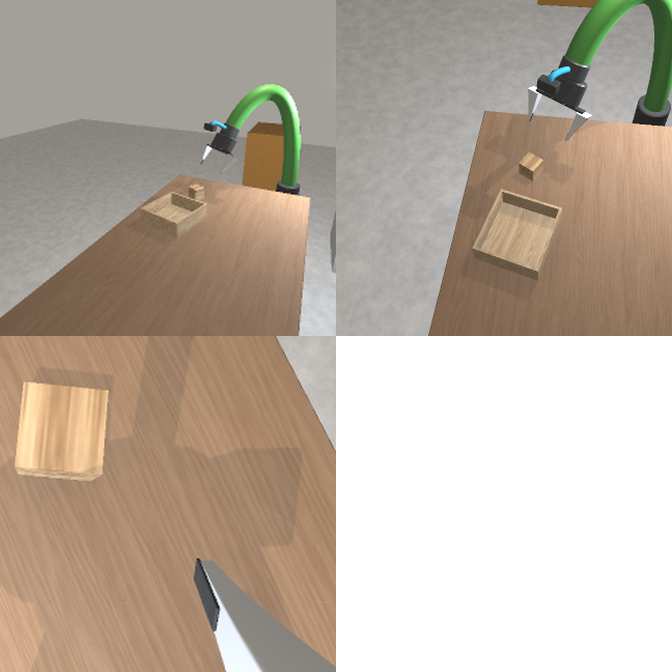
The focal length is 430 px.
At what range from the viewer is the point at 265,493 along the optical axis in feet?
0.95

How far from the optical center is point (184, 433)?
274 mm

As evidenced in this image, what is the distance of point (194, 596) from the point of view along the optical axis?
0.895 ft

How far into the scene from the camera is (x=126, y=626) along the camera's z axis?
261 mm

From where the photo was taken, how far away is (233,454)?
0.929 ft

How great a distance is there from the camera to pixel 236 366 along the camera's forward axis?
0.937ft

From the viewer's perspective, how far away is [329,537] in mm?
299
